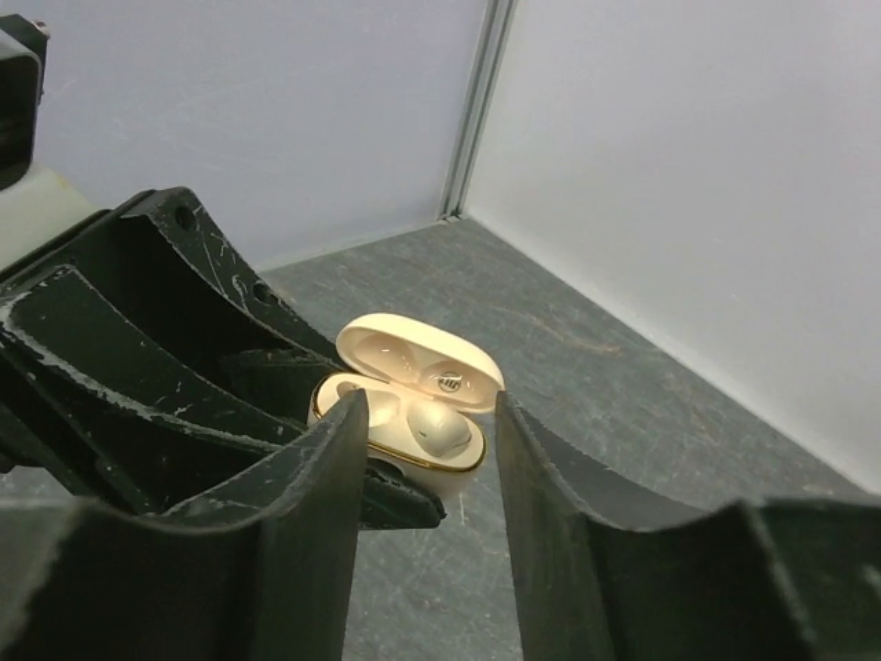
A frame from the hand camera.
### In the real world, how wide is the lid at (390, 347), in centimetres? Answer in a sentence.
The real width of the lid at (390, 347) is roughly 2.0 cm.

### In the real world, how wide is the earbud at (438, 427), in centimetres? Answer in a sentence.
The real width of the earbud at (438, 427) is roughly 1.5 cm.

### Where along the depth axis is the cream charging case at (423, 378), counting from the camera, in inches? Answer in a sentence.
The depth of the cream charging case at (423, 378) is 6.5 in.

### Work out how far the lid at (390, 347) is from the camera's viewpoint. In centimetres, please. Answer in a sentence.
The camera is separated from the lid at (390, 347) by 16.1 cm.

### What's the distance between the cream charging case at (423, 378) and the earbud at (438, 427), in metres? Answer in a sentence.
The straight-line distance between the cream charging case at (423, 378) and the earbud at (438, 427) is 0.017 m.

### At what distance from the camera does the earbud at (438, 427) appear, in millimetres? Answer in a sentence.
Looking through the camera, the earbud at (438, 427) is about 155 mm away.

